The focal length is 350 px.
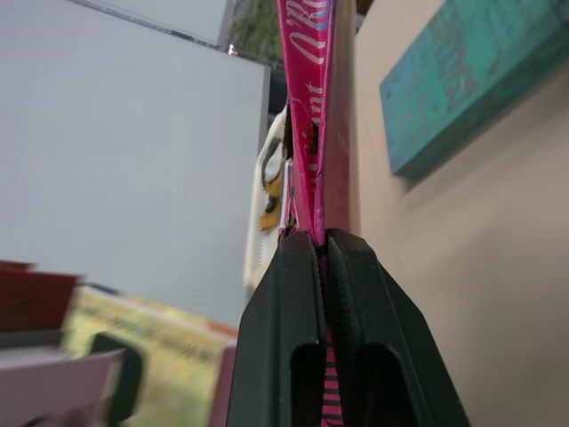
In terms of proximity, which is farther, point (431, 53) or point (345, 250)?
point (431, 53)

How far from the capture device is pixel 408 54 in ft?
1.45

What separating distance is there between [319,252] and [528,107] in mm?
298

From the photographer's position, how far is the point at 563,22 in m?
0.25

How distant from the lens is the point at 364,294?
0.07 meters

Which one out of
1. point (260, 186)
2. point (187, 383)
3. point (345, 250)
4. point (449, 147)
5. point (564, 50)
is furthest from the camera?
point (260, 186)

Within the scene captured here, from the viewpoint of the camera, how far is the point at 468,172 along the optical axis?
0.34 meters

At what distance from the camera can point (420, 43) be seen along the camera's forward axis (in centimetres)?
42.0

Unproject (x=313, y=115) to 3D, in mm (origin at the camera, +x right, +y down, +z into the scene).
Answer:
(8, -29, 99)

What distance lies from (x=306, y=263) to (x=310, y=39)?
0.07 metres

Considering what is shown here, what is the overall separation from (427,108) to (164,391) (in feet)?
1.19

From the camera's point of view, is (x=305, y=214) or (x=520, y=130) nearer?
(x=305, y=214)

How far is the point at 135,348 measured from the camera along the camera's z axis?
203 mm

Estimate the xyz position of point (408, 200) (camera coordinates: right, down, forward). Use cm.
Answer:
(14.8, -1.9, 41.8)

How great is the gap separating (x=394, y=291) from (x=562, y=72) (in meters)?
0.31

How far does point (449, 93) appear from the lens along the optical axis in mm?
351

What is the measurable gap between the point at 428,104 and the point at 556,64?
0.400 ft

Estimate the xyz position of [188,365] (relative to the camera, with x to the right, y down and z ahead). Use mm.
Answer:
(-52, 79, 186)

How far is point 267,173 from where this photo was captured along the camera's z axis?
72.7 centimetres

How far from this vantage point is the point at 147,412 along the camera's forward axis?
0.612ft

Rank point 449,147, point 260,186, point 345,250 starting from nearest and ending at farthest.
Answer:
1. point 345,250
2. point 449,147
3. point 260,186

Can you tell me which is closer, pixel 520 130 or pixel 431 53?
pixel 520 130

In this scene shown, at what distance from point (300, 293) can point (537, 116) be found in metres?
0.31
